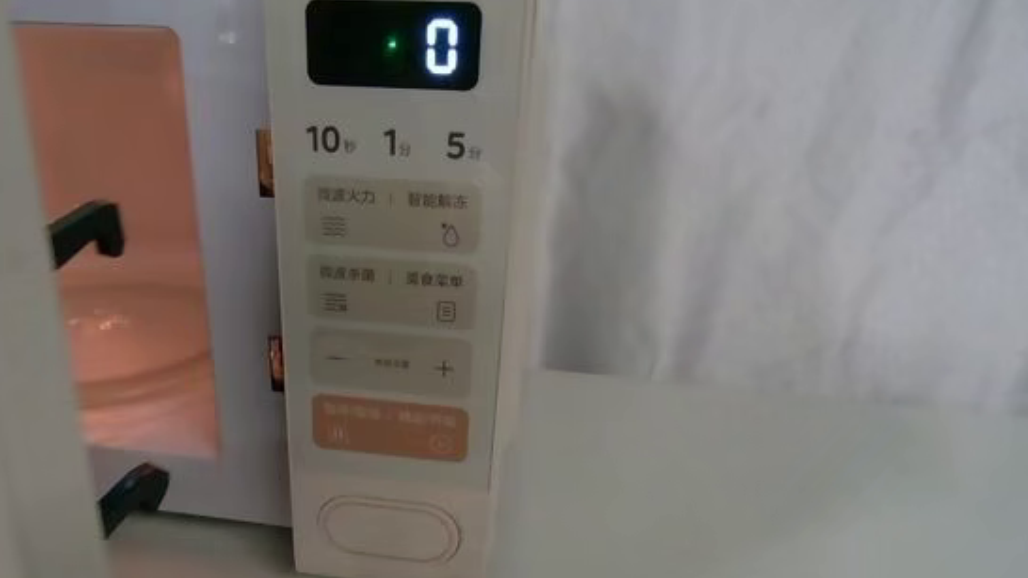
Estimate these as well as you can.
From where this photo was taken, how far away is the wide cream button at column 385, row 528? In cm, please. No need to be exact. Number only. 30
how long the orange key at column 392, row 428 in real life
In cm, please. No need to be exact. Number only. 6
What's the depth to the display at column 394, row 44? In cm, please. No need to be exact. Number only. 22
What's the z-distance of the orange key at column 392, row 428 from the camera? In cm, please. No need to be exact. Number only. 28
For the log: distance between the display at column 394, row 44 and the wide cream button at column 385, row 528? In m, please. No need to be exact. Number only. 0.18
